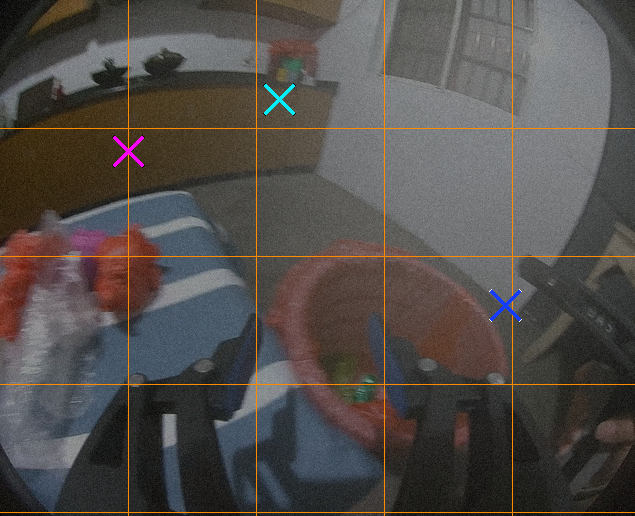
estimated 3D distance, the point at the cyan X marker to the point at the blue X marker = 2.00 m
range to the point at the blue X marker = 1.10 m
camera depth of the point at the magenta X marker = 1.04 m
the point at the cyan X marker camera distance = 1.46 m
